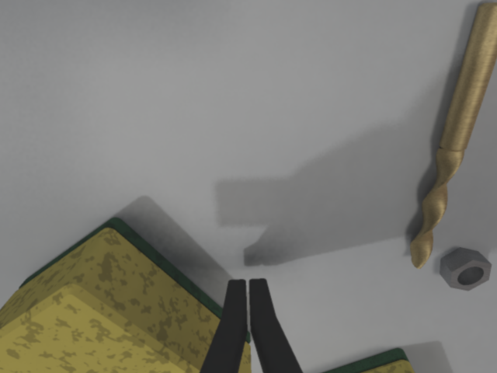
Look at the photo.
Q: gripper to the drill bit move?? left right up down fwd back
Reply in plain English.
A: Reaching the drill bit means the fingers travel 6.8 centimetres right, 6.5 centimetres up and 0.6 centimetres forward.
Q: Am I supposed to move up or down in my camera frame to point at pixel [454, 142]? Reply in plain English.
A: Aiming the end effector at pixel [454, 142] requires, in the camera image, a move up.
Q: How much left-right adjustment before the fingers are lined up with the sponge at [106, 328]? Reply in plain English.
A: With respect to the gripper tips, the lateral displacement of the sponge at [106, 328] is 4.5 centimetres left.
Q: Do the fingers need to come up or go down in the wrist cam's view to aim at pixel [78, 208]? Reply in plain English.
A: For the jaws to point directly at pixel [78, 208], the camera frame direction is up.
